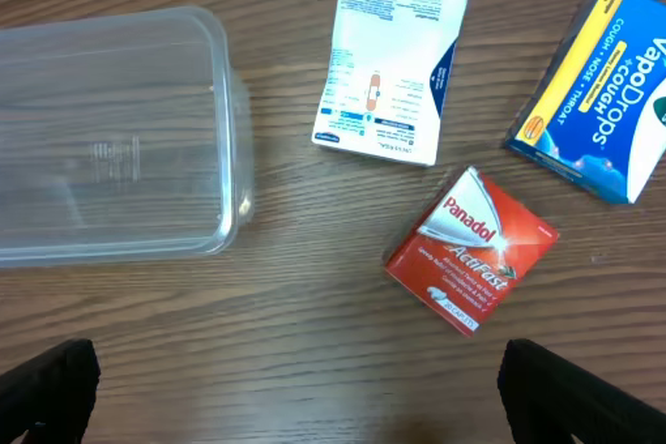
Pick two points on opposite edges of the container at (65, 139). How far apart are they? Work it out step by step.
Actual span ≈ 13.6 cm
Opposite edges: (55, 23), (68, 262)
Apparent span = √((68 - 55)² + (262 - 23)²) = 239 px
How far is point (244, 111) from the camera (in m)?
0.32
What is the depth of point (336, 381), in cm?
31.2
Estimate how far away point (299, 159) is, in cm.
31.4
